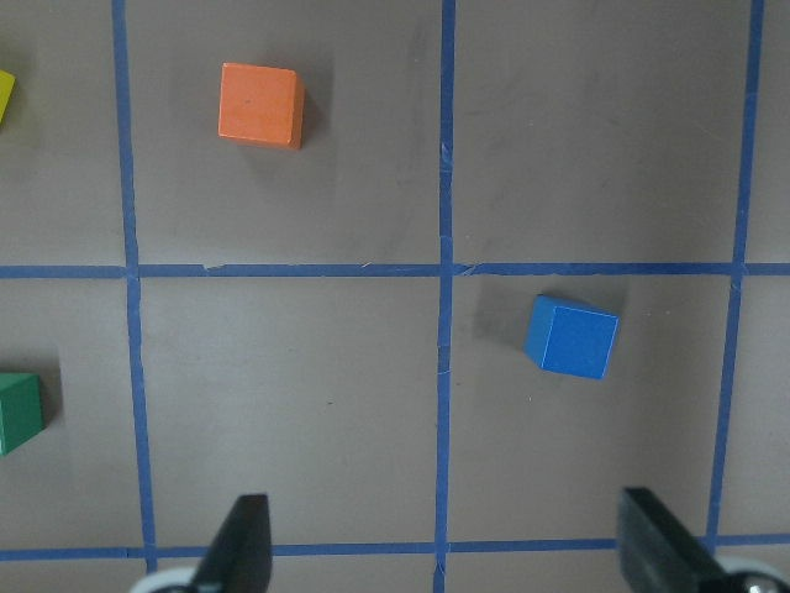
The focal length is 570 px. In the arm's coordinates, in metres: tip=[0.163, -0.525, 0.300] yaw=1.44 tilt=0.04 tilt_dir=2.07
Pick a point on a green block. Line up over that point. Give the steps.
Green block: pixel (20, 400)
Where the gripper would land: (400, 336)
Offset right in the image ≈ -0.291 m
Offset up in the image ≈ -0.037 m
Image right, in the arm's axes = (cos(yaw), sin(yaw)) = (cos(1.44), sin(1.44)) = (0.130, 0.991)
Image up, in the arm's axes = (-sin(yaw), cos(yaw)) = (-0.991, 0.130)
Move = offset right × image right + offset up × image up = -0.291 × (0.130, 0.991) + (-0.037) × (-0.991, 0.130) = (-0.001, -0.293) m
Goal = tip + move = (0.163, -0.525) + (-0.001, -0.293) = (0.162, -0.818) m
Distance to move = √((-0.001)² + (-0.293)²) = 0.293 m
Lined up before moving (within 0.02 m)? 0.293 ≥ 0.02, so no
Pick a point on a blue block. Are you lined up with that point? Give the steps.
Blue block: pixel (572, 334)
Where the gripper would land: (400, 336)
Offset right in the image ≈ 0.123 m
Offset up in the image ≈ 0.006 m
Image right, in the arm's axes = (cos(yaw), sin(yaw)) = (cos(1.44), sin(1.44)) = (0.130, 0.991)
Image up, in the arm's axes = (-sin(yaw), cos(yaw)) = (-0.991, 0.130)
Move = offset right × image right + offset up × image up = 0.123 × (0.130, 0.991) + 0.006 × (-0.991, 0.130) = (0.010, 0.123) m
Goal = tip + move = (0.163, -0.525) + (0.010, 0.123) = (0.173, -0.402) m
Distance to move = √(0.010² + 0.123²) = 0.123 m
Lined up (within 0.02 m)? 0.123 ≥ 0.02, so no
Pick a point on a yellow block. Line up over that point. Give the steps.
Yellow block: pixel (6, 79)
Where the gripper would land: (400, 336)
Offset right in the image ≈ -0.281 m
Offset up in the image ≈ 0.199 m
Image right, in the arm's axes = (cos(yaw), sin(yaw)) = (cos(1.44), sin(1.44)) = (0.130, 0.991)
Image up, in the arm's axes = (-sin(yaw), cos(yaw)) = (-0.991, 0.130)
Move = offset right × image right + offset up × image up = -0.281 × (0.130, 0.991) + 0.199 × (-0.991, 0.130) = (-0.234, -0.253) m
Goal = tip + move = (0.163, -0.525) + (-0.234, -0.253) = (-0.071, -0.778) m
Distance to move = √((-0.234)² + (-0.253)²) = 0.345 m
Lined up before moving (within 0.02 m)? 0.345 ≥ 0.02, so no
